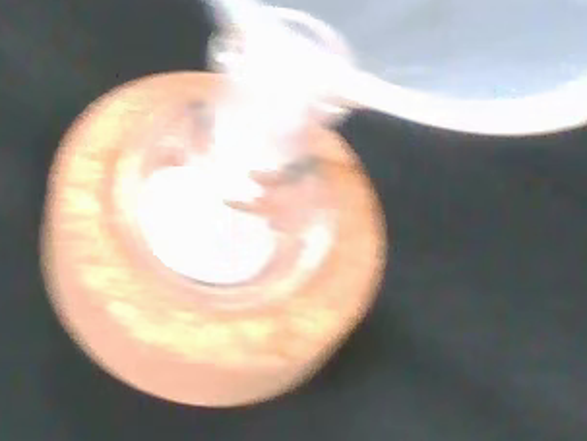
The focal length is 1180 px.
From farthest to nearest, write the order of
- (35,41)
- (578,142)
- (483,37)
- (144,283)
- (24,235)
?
(578,142), (35,41), (24,235), (144,283), (483,37)

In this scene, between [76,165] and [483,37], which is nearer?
[483,37]

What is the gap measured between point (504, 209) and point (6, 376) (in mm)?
146

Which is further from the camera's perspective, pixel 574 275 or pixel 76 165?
pixel 574 275

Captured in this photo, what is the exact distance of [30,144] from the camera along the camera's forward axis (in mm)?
303

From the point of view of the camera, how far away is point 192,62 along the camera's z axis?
0.33 m

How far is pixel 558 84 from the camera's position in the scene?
0.18m

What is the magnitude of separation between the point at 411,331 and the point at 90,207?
0.307ft

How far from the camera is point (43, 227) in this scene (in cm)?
29.4

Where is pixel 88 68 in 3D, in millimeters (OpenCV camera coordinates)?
(-55, -41, 318)

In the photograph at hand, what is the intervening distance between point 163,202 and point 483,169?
4.31 inches

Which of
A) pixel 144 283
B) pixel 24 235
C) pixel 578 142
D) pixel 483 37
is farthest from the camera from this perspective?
pixel 578 142

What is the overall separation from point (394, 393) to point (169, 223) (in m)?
0.08

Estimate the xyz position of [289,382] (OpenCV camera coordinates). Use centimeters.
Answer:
(-0.1, 3.9, 28.4)

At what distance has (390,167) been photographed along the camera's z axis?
1.089 ft

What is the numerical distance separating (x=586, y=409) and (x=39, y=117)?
6.40 inches

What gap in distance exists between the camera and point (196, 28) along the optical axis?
0.33m

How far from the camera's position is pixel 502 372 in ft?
1.03

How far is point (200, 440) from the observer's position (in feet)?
0.92

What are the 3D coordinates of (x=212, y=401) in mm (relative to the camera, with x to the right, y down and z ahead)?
(-19, 44, 281)

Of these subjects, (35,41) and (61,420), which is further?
(35,41)

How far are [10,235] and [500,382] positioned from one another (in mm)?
132

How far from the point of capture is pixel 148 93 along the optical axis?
0.29m
